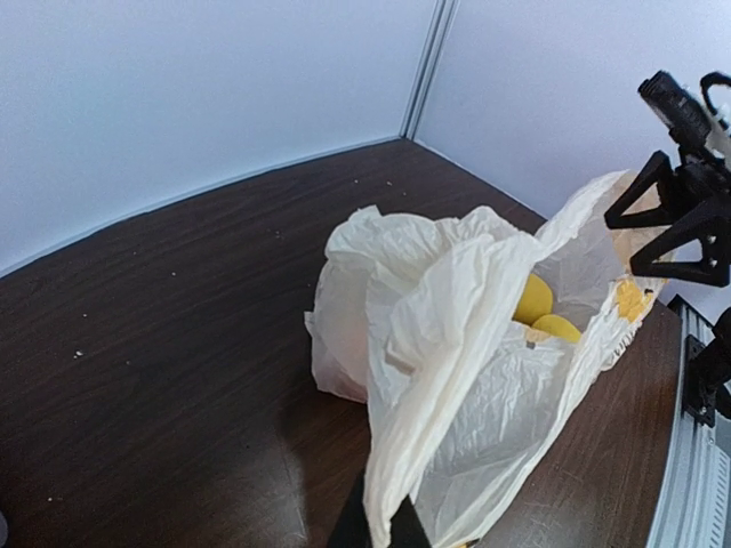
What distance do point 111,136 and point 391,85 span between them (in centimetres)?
55.2

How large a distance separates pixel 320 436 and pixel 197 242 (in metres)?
0.280

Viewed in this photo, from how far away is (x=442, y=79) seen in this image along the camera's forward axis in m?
0.765

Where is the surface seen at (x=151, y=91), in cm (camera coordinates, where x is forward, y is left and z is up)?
(38.3, 28.0, 24.3)

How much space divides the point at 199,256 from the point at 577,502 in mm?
479

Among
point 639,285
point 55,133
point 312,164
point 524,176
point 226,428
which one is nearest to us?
point 639,285

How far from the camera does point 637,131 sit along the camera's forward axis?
0.552m

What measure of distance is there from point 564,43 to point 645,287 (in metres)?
0.584

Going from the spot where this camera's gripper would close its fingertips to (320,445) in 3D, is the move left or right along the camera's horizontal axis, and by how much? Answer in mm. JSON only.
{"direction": "left", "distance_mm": 46}

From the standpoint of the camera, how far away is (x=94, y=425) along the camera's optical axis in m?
0.246

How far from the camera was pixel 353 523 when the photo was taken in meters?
0.066

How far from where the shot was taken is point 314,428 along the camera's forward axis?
302 millimetres

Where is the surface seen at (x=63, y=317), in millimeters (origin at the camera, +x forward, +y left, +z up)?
(306, 321, -33)

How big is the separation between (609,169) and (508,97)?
249 mm

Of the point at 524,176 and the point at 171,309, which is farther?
the point at 524,176

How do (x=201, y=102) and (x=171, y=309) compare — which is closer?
(x=171, y=309)

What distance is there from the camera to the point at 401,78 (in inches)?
28.94

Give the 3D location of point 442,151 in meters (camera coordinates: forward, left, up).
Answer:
(0.846, -0.156, 0.312)

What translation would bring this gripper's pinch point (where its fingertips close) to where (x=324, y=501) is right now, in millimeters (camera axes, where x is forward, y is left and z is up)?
(165, 39, -110)

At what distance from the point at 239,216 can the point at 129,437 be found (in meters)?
0.319

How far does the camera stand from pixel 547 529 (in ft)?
0.878

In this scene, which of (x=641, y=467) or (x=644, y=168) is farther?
(x=641, y=467)

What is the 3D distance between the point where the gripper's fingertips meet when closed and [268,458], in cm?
21.5

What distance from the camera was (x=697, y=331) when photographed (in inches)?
21.81

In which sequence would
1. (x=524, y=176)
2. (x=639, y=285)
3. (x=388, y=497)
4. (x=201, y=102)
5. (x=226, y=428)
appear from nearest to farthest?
(x=388, y=497), (x=639, y=285), (x=226, y=428), (x=201, y=102), (x=524, y=176)

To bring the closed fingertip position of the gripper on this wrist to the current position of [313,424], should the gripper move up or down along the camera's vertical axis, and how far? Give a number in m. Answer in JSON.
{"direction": "down", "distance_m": 0.063}

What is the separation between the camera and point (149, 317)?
33.8 centimetres
